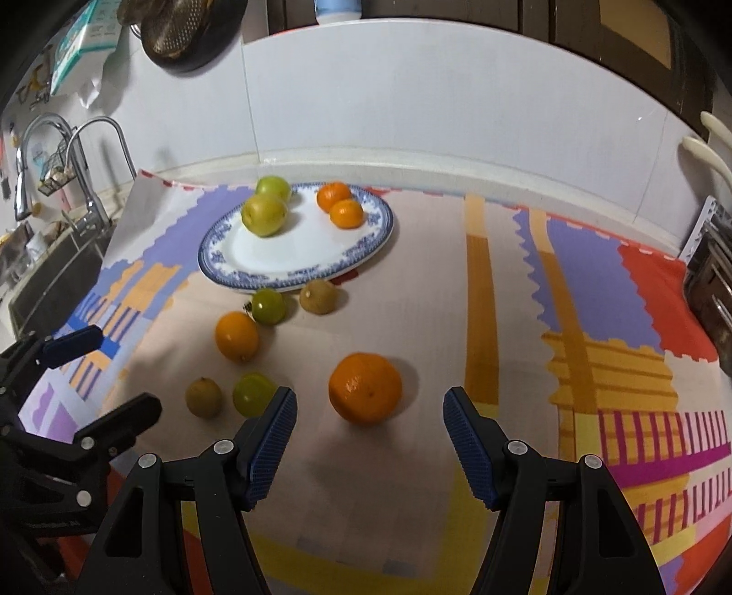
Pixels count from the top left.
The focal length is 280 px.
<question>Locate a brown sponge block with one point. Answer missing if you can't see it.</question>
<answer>missing</answer>
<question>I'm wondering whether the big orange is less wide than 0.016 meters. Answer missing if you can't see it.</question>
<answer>nope</answer>
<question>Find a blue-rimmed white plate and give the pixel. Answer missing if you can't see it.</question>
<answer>219,270</answer>
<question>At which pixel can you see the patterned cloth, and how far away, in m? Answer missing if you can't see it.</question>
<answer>594,284, 0.239 meters</answer>
